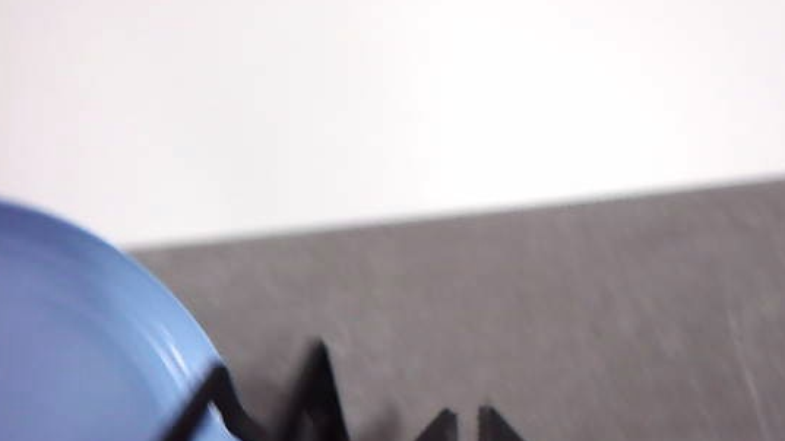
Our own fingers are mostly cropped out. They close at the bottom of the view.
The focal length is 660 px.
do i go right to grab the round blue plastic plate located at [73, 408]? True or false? false
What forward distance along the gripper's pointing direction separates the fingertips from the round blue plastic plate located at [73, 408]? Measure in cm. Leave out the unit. 16.3
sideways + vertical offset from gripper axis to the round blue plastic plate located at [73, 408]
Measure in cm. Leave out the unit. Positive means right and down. -18.4, 10.0
